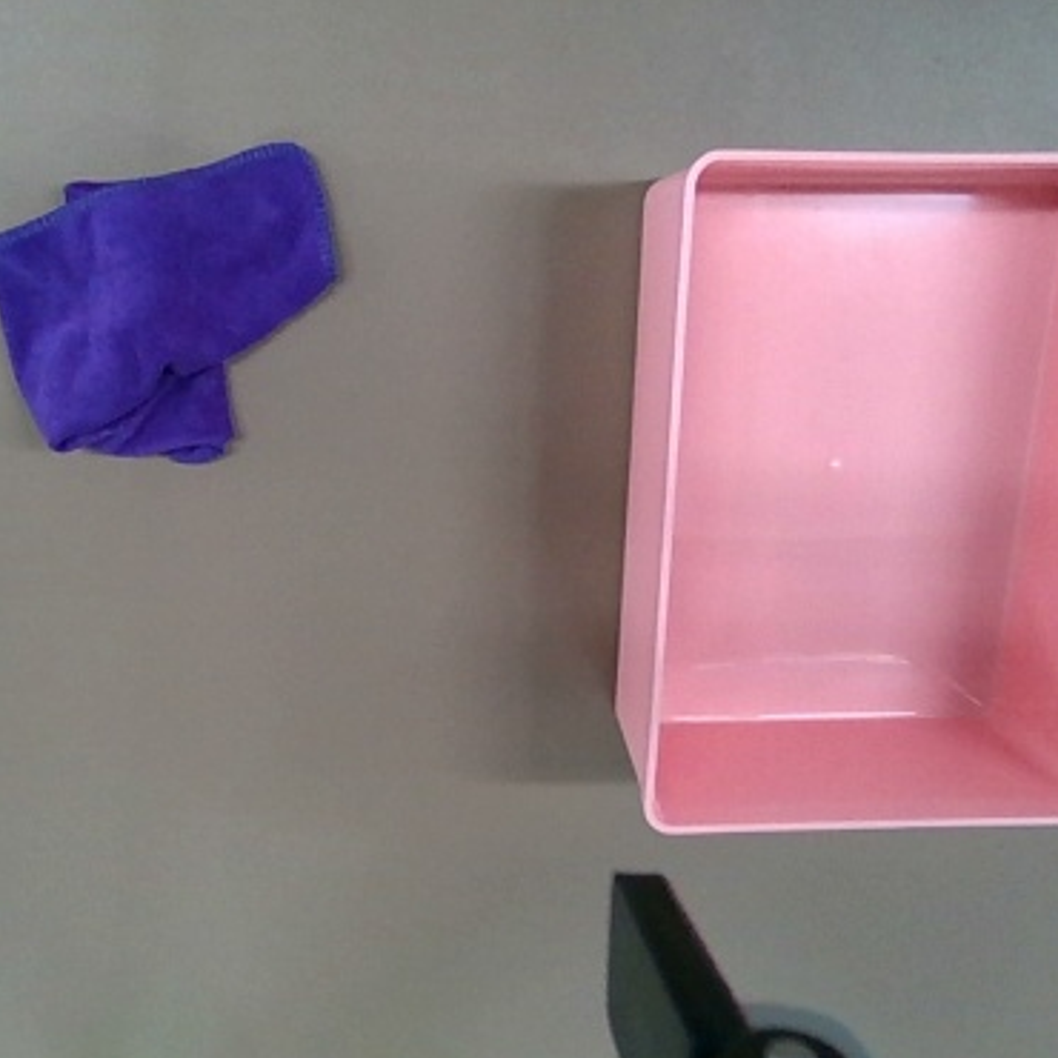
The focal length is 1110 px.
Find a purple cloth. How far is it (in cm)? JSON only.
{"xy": [150, 281], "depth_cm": 54.6}
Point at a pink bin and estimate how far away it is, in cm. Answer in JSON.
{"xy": [919, 367], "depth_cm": 58.7}
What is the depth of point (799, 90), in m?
0.55
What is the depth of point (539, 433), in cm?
59.2
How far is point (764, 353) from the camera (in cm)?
58.4
